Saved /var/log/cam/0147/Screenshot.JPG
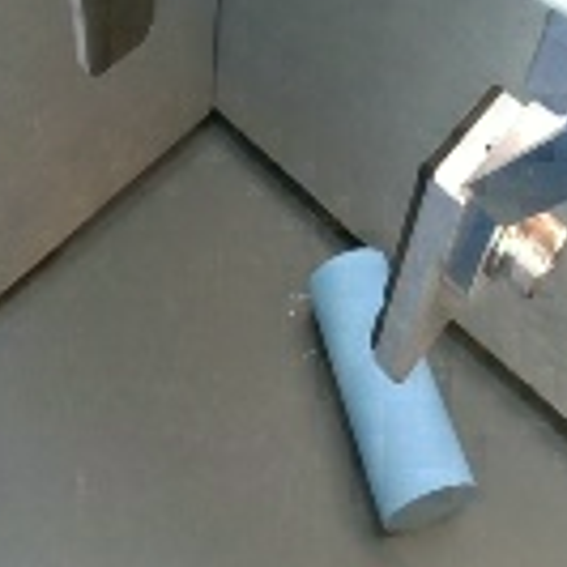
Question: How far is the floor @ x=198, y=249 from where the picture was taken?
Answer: Around 36.6 cm.

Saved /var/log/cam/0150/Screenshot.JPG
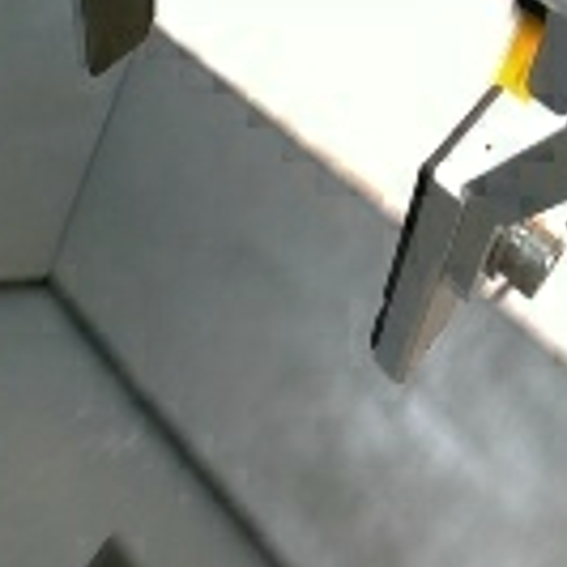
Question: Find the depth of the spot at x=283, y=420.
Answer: Around 43.5 cm.

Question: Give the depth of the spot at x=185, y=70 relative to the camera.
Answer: Around 57.5 cm.

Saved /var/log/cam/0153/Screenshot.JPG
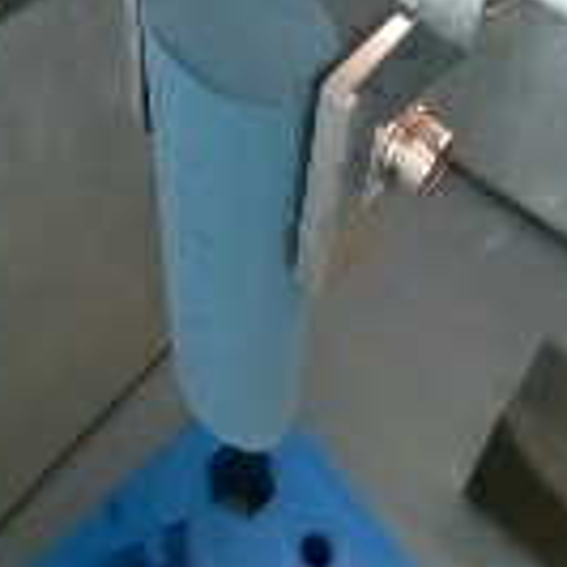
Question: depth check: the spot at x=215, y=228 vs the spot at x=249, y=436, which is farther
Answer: The spot at x=249, y=436.

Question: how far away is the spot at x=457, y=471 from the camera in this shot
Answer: Around 47.7 cm.

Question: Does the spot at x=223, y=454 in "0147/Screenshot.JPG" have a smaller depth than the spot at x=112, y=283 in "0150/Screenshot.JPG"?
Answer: Yes.

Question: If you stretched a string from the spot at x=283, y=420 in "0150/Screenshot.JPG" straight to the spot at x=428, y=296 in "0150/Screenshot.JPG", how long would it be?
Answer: Around 32.3 cm.

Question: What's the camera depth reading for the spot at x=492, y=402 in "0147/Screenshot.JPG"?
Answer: Around 34.0 cm.

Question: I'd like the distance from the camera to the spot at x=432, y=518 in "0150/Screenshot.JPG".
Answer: Around 40.6 cm.

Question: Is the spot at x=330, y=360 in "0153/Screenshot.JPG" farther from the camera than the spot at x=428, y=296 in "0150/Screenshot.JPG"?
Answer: Yes.

